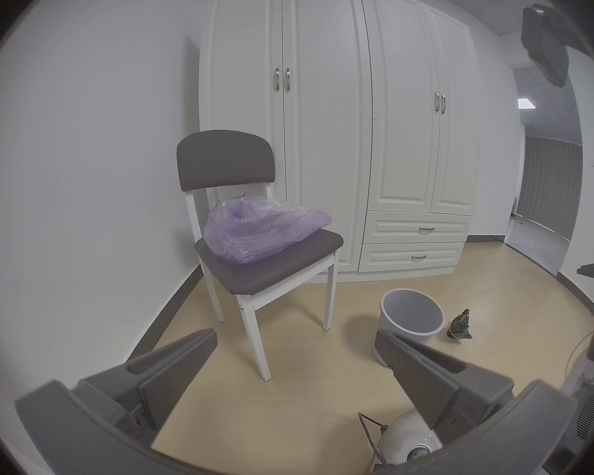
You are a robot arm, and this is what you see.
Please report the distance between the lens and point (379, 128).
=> 69.7 centimeters
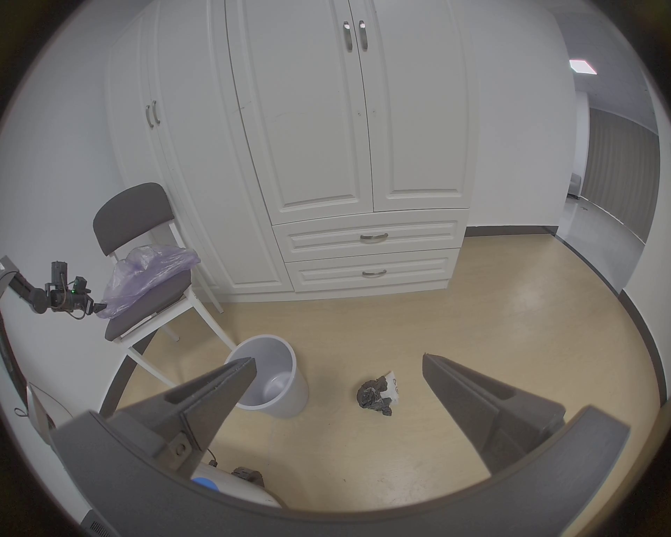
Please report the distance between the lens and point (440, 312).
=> 76.6 centimeters
